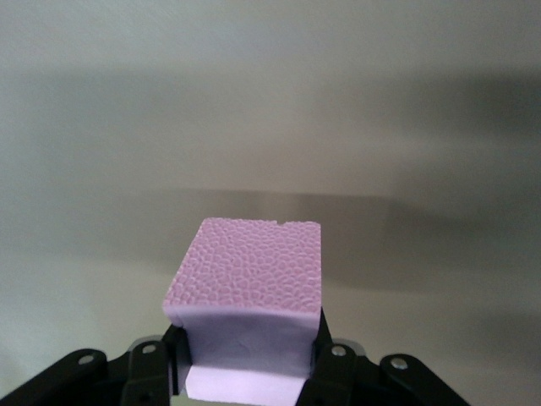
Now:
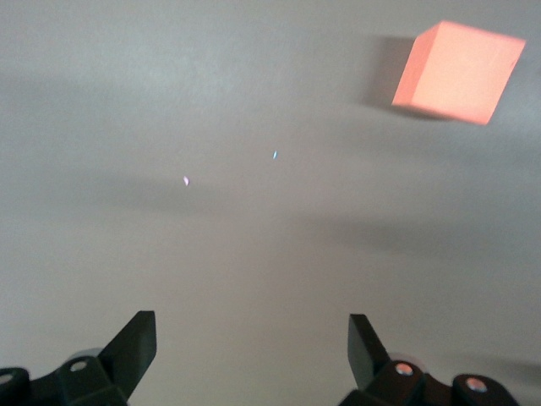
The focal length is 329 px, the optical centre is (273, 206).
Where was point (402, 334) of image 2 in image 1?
[265, 113]
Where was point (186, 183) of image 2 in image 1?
out of view
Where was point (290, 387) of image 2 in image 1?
[121, 241]
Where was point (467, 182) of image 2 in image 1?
out of view
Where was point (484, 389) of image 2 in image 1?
on the gripper
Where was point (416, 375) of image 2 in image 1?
on the gripper
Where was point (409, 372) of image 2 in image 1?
on the gripper
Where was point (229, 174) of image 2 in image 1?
out of view
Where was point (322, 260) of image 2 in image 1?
out of view
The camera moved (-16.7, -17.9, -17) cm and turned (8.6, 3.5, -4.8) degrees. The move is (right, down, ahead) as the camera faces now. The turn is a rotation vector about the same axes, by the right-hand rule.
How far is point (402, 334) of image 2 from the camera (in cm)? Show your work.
Same point in image 1: (265, 113)
Lens distortion: small
With the camera's turn undone = (265, 113) rotated by (-8.6, -3.5, 4.8) degrees = (251, 163)
Parallax in y = 163 - 334 = -171 px
Pixels from centre = 163 - 206 = -43 px
Depth = (focal length * move down - pixels from centre * move ahead) / parallax = (329 * (-17.9) - (-43) * (-17)) / (-171) = (-5889.1 - 731) / (-171) = -6620.1 / (-171) = 38.7 cm
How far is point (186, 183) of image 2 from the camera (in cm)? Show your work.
Same point in image 1: out of view, so can't triangulate
Estimated depth ~ 35.3 cm
